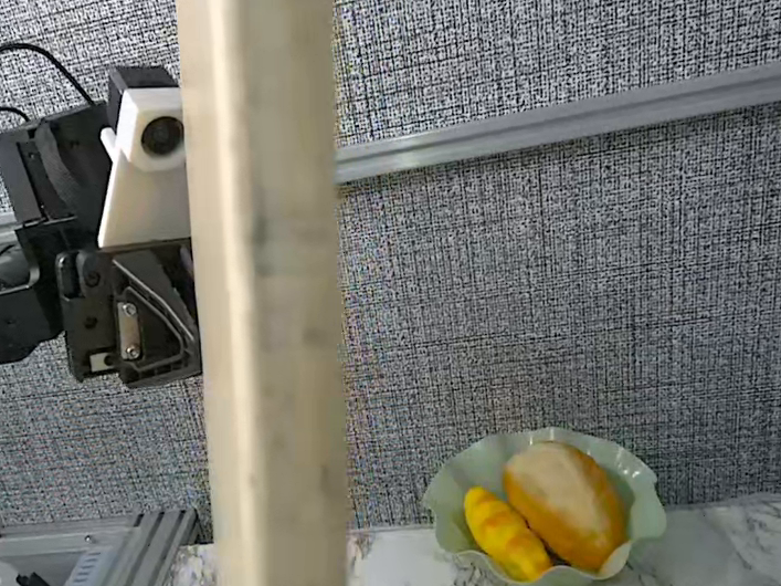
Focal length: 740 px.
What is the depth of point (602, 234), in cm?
73.6
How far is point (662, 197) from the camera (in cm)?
71.0
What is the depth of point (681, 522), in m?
0.78
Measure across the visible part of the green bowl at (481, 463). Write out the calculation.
Actual size ~ 22.5 cm
Opposite edges: (433, 524), (658, 495)
Apparent size = sqrt((658 - 433)**2 + (524 - 495)**2) = 227 px
